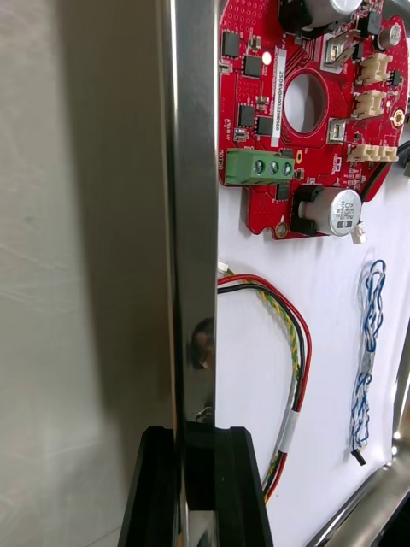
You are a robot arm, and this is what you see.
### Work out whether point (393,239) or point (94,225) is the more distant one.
Point (393,239)

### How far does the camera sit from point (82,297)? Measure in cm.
Roughly 9.5cm

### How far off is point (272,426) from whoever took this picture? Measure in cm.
Roughly 18.5cm

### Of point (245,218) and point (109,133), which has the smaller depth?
Point (109,133)

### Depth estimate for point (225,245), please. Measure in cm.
Roughly 13.0cm

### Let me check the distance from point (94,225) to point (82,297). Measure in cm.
Roughly 2.1cm

